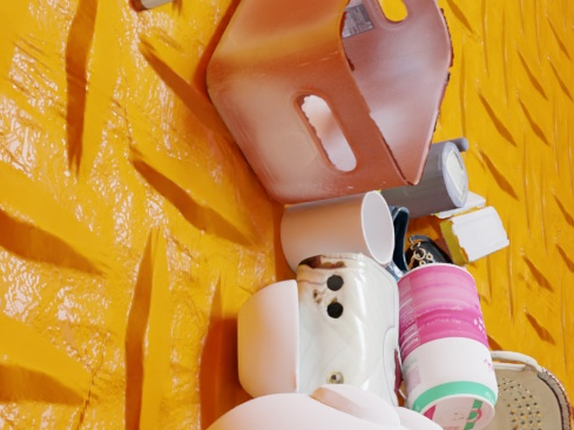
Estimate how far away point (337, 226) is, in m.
1.052
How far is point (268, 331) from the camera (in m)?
0.913
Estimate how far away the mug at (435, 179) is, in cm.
128.0
